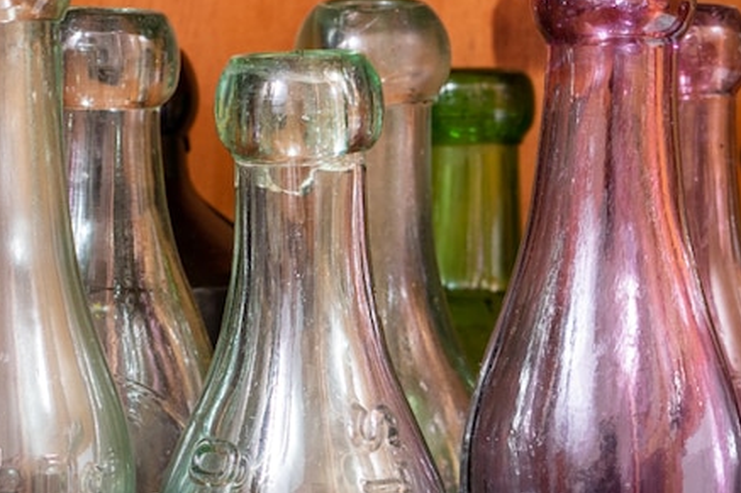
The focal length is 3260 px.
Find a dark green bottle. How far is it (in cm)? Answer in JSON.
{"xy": [477, 193], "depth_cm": 93.5}
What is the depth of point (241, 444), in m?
0.750
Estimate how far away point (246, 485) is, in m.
0.746
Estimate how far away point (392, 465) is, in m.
0.754
